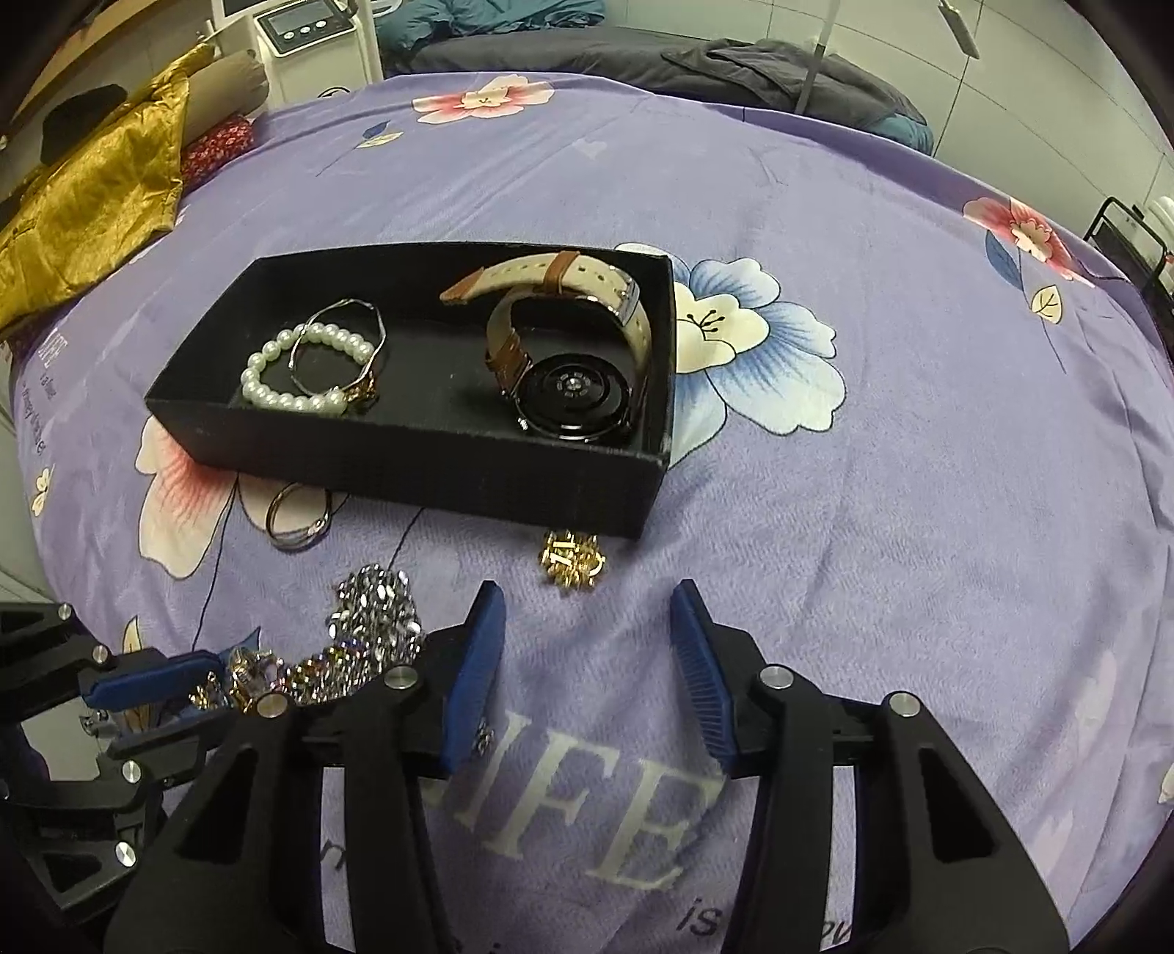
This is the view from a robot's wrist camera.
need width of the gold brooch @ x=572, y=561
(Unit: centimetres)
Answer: 1.9 cm
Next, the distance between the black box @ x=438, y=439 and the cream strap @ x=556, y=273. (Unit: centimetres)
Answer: 5.5 cm
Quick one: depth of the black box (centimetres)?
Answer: 10.9 cm
